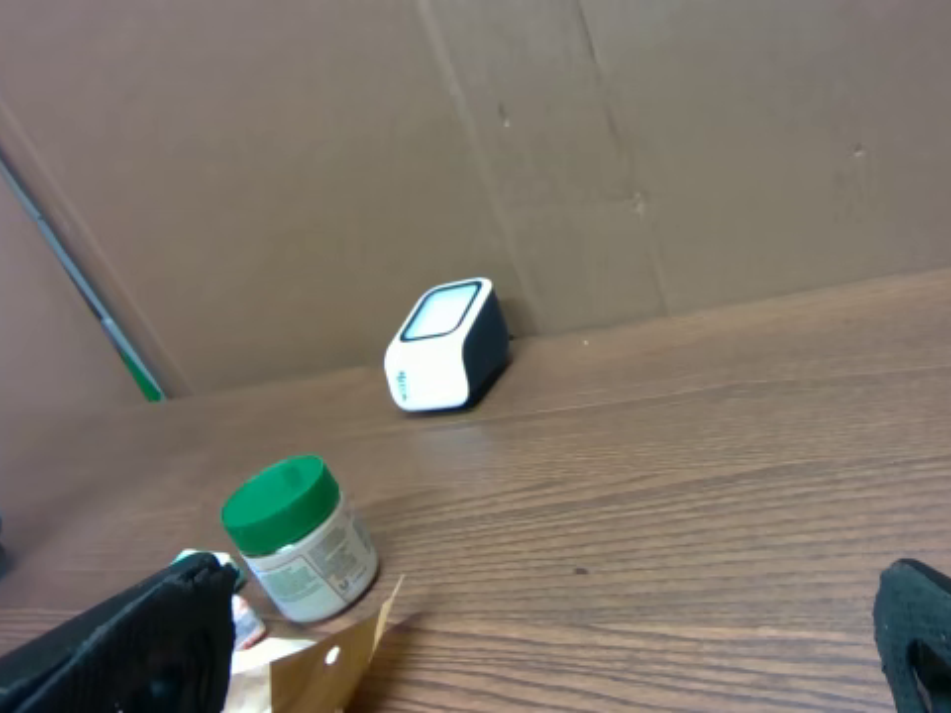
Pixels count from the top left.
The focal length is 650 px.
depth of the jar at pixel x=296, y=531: 369 millimetres
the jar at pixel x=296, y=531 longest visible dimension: 98 millimetres
